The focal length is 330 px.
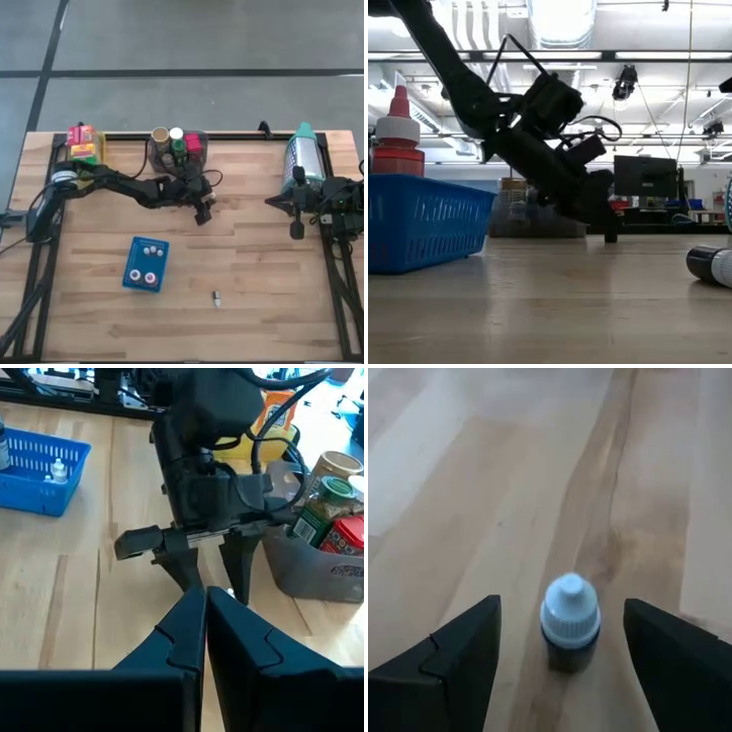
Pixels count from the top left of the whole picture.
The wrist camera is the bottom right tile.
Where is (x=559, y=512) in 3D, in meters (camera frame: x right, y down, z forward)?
(0.004, -0.018, 0.159)

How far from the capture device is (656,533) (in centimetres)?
15.2

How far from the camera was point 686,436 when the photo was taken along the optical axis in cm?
18.9

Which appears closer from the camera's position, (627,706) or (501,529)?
(627,706)

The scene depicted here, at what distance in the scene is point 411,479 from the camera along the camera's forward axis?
17.1 centimetres

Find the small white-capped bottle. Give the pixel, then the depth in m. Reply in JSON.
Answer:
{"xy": [570, 624], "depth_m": 0.089}

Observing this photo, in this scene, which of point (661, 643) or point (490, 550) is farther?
point (490, 550)

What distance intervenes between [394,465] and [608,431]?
0.403ft

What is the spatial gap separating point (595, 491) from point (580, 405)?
0.072m

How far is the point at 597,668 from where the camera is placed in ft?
0.389

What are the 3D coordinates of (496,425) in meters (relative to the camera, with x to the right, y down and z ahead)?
(-0.032, -0.075, 0.196)

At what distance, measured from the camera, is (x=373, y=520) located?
0.156 meters

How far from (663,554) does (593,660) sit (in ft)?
0.188

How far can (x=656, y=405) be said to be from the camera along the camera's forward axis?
20.5 centimetres

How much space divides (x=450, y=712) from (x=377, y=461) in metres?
0.164

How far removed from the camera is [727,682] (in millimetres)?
60

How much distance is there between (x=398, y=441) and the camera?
18.9cm

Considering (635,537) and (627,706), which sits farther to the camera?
(635,537)
